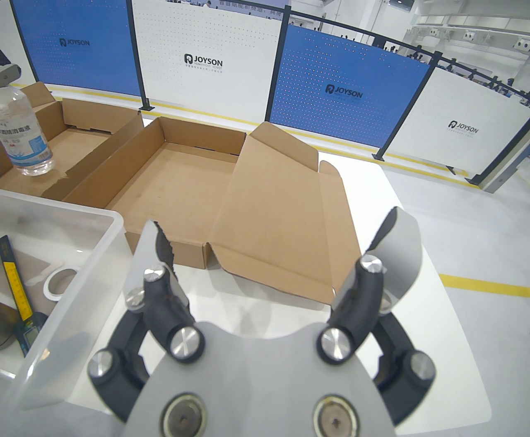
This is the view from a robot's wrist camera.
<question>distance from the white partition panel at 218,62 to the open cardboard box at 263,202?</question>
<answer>2.293 m.</answer>
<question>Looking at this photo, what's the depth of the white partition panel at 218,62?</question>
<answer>1.988 m.</answer>
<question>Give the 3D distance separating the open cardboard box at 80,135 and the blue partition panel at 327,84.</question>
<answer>2.205 m.</answer>
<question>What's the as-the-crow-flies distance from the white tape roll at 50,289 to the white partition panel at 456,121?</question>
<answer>3.159 m.</answer>
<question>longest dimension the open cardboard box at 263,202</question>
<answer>0.479 m.</answer>
